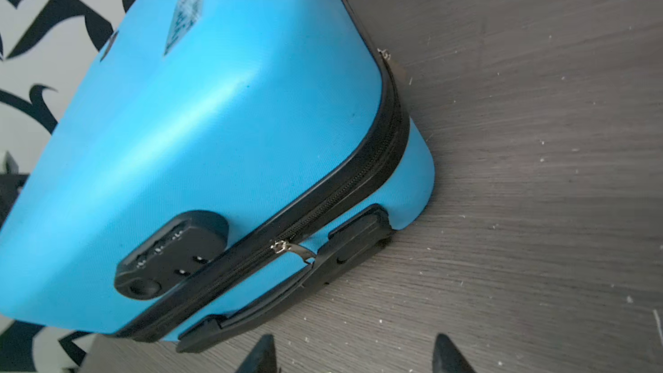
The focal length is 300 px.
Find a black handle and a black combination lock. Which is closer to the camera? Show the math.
Black handle: at (288, 291), depth ≈ 23.3 cm
Black combination lock: at (166, 252), depth ≈ 16.8 cm
Comparison: 16.8 < 23.3
Closer to the camera: black combination lock
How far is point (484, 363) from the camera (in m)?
0.198
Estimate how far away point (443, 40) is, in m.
0.344
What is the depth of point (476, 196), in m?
0.246
